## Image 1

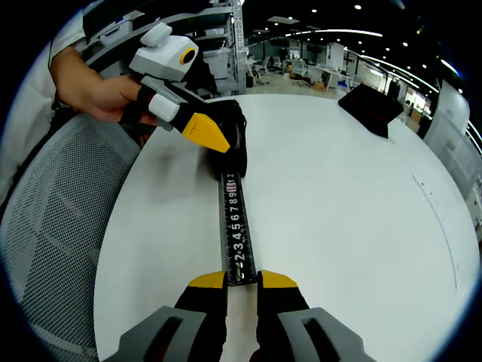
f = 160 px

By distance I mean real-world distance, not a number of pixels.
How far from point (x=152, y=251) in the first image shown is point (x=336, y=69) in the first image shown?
Approx. 540.6 cm

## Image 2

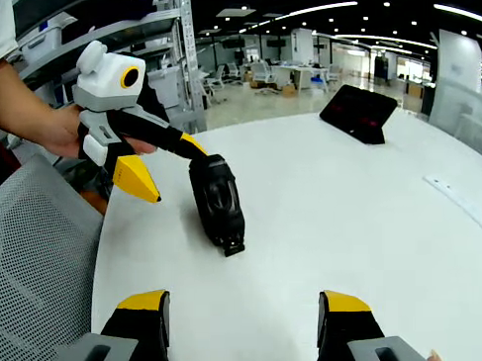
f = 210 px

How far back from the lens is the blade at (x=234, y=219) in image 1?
Approx. 15.2 cm

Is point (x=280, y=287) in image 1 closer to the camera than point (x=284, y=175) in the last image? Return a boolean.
True

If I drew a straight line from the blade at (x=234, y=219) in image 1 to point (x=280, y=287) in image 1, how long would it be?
Approx. 8.3 cm

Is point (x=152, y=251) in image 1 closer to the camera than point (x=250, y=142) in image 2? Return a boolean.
True

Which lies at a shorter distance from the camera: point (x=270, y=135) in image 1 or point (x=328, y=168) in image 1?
Point (x=328, y=168) in image 1

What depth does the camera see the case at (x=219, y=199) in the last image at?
Approx. 22.1 cm

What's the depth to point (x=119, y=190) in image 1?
Approx. 23.6 cm

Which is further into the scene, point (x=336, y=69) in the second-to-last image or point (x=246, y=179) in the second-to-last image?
Point (x=336, y=69) in the second-to-last image

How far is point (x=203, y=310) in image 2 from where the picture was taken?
Approx. 16.9 cm

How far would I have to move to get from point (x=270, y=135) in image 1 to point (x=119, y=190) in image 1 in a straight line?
Approx. 30.6 cm

